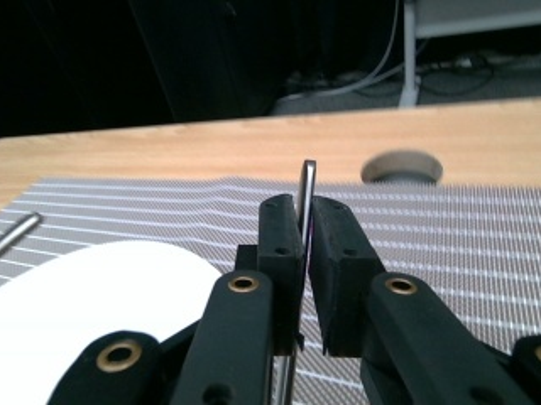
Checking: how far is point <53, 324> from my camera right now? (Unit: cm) 20.4 cm.
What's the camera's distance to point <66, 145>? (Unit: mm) 423 mm.
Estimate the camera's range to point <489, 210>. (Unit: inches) 7.6 in.
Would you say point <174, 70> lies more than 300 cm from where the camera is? No.
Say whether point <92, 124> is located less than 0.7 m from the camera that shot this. No.
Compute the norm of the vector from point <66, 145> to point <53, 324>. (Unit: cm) 28.1 cm.
